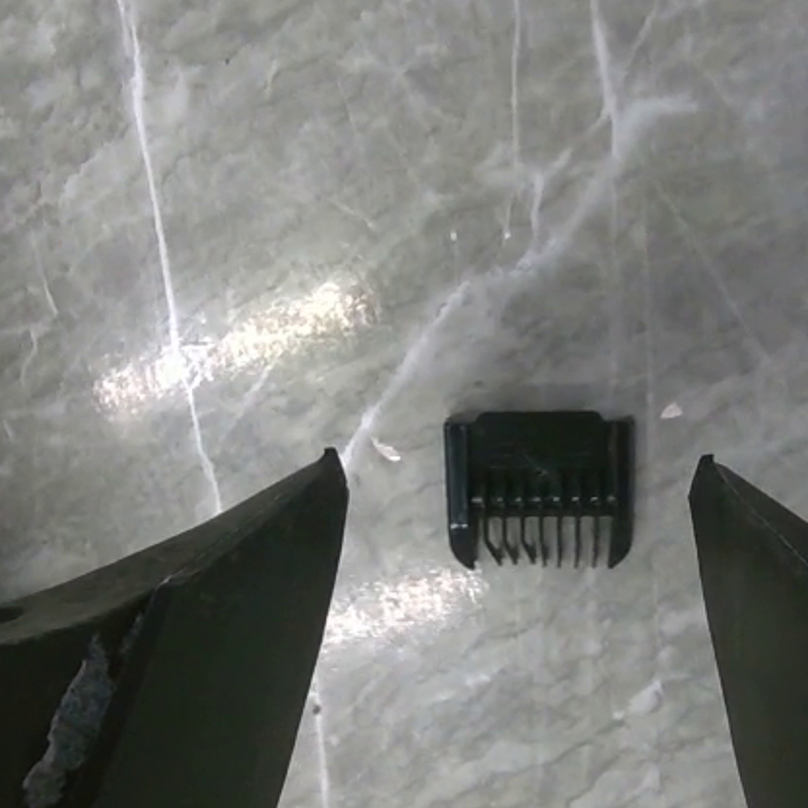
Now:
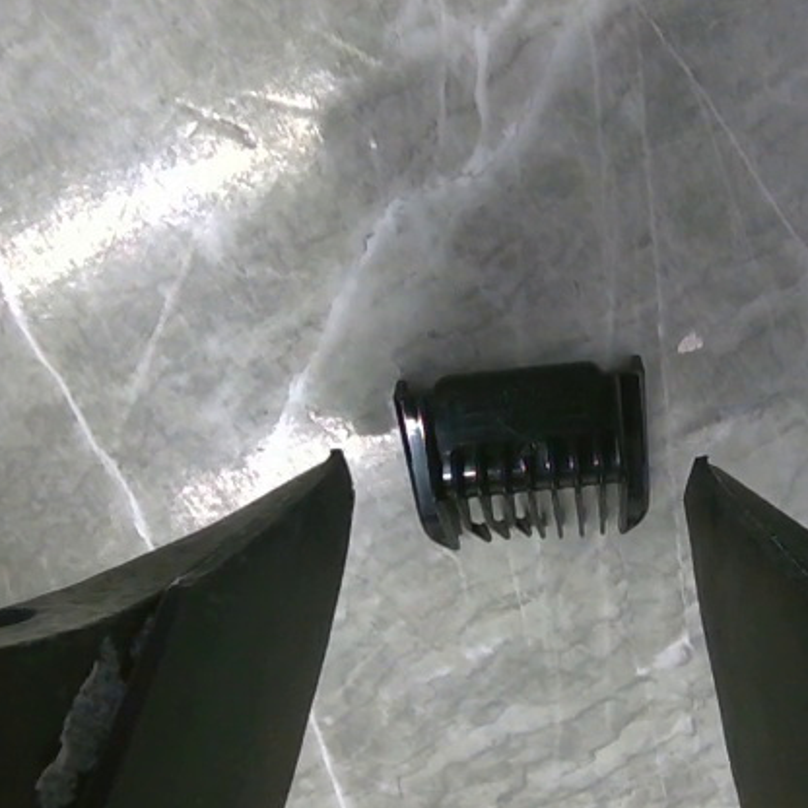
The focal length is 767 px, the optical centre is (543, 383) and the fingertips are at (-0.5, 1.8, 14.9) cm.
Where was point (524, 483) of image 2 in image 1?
[535, 508]
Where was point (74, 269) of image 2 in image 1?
[225, 308]
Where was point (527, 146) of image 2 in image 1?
[562, 253]
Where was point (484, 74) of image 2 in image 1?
[538, 202]
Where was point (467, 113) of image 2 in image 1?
[524, 227]
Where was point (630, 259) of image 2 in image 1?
[629, 340]
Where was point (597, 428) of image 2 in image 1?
[597, 465]
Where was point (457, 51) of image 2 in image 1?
[522, 185]
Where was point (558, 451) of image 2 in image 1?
[565, 482]
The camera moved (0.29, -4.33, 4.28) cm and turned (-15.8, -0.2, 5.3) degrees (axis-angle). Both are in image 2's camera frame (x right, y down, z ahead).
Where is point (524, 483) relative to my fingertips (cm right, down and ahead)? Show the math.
Match in image 1: (535, 508)
Lens distortion: small
Corrected for the turn = (535, 508) rotated by (15.8, 0.2, -5.3) degrees = (539, 295)
Shift in y = 295 - 483 = -188 px
Pixels from centre = 295 - 383 = -88 px
Depth = (focal length * move down - pixels from centre * move ahead) / shift = (767 * (-4.33) - (-88) * 4.28) / (-188) = (-3321.11 - (-376.64)) / (-188) = -2944.47 / (-188) = 15.7 cm
Right of the camera = (x - centre x) * depth / focal length = (524 - 543) * 15.7 / 767 = -0.4 cm
Down from the camera = (y - centre y) * depth / focal length = (483 - 383) * 15.7 / 767 = 2.0 cm
From the fingertips = (right, down, depth) - fingertips = (-0.4, 2.0, 15.7) - (-0.5, 1.8, 14.9) = (0.1, 0.2, 0.8) cm
Between the fingers? yes
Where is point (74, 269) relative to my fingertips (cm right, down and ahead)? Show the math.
Match in image 1: (225, 308)
Lens distortion: small
Corrected for the turn = (225, 308) rotated by (15.8, 0.2, -5.3) degrees = (192, 116)
Shift in y = 116 - 269 = -153 px
Pixels from centre = 116 - 383 = -267 px
Depth = (focal length * move down - pixels from centre * move ahead) / shift = (767 * (-4.33) - (-267) * 4.28) / (-153) = (-3321.11 - (-1142.76)) / (-153) = -2178.35 / (-153) = 14.2 cm
Right of the camera = (x - centre x) * depth / focal length = (74 - 543) * 14.2 / 767 = -8.7 cm
Down from the camera = (y - centre y) * depth / focal length = (269 - 383) * 14.2 / 767 = -2.1 cm
From the fingertips = (right, down, depth) - fingertips = (-8.7, -2.1, 14.2) - (-0.5, 1.8, 14.9) = (-8.2, -3.9, -0.7) cm
Between the fingers? no
